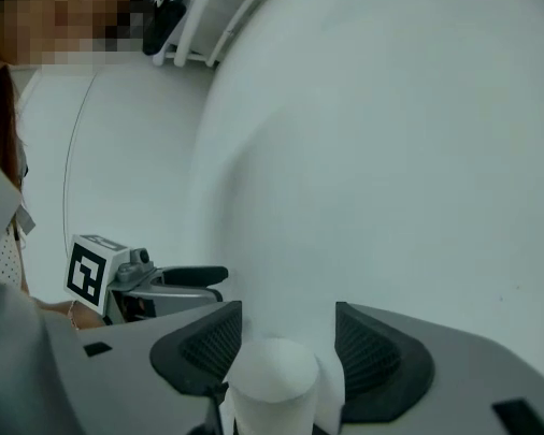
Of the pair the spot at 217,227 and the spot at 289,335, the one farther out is the spot at 217,227.
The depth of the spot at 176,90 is 96 centimeters.
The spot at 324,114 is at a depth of 13 centimeters.
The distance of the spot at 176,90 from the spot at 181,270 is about 139 centimeters.
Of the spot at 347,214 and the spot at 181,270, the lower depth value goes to the spot at 347,214.
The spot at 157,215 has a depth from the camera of 92 centimeters.
